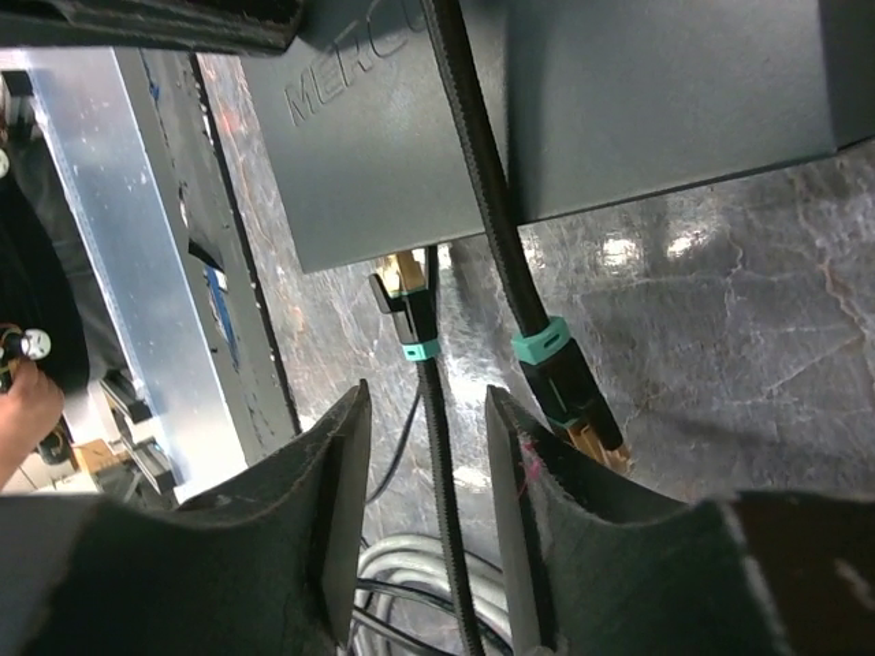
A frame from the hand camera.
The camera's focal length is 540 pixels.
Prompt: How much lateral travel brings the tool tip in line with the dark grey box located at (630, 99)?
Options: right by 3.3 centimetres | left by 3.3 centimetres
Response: right by 3.3 centimetres

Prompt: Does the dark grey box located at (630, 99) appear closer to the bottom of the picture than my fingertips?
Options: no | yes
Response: no

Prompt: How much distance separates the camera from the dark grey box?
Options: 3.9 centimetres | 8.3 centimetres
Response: 8.3 centimetres

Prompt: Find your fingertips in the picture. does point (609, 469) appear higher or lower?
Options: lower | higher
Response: lower

